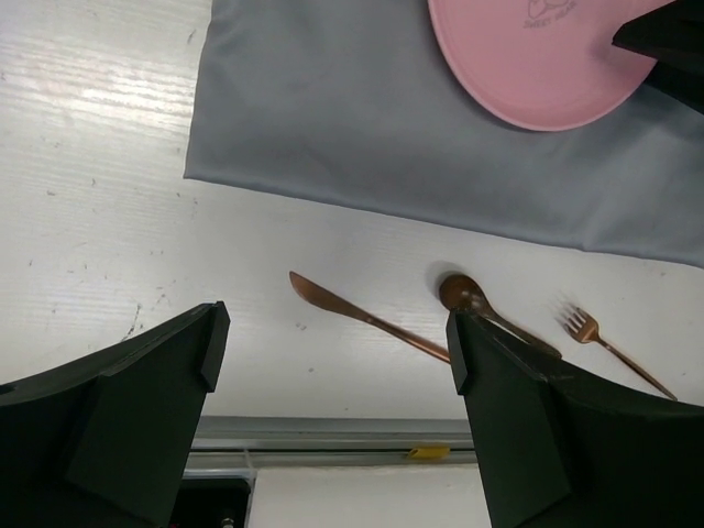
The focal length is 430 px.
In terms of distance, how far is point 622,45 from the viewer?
0.946 ft

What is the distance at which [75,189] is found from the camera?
10.75 inches

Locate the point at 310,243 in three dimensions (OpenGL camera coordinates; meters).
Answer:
(-0.031, 0.018, -0.321)

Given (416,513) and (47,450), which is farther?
(416,513)

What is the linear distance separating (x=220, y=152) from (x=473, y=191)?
0.604 feet

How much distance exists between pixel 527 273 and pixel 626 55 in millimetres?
182

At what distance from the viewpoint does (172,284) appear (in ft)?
1.002

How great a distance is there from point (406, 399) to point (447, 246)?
14.2 centimetres

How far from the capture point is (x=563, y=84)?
32.2 centimetres

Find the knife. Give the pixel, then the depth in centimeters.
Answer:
(362, 318), 34.8 centimeters

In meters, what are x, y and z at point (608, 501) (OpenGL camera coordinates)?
(0.038, -0.035, -0.064)

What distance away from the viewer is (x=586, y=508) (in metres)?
0.070

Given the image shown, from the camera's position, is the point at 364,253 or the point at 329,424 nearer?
the point at 364,253

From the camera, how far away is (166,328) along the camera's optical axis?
0.121 m

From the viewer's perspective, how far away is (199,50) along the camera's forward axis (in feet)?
0.876

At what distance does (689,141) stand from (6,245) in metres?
0.521

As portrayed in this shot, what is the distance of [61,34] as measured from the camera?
248mm

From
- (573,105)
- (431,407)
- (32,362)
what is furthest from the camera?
(431,407)
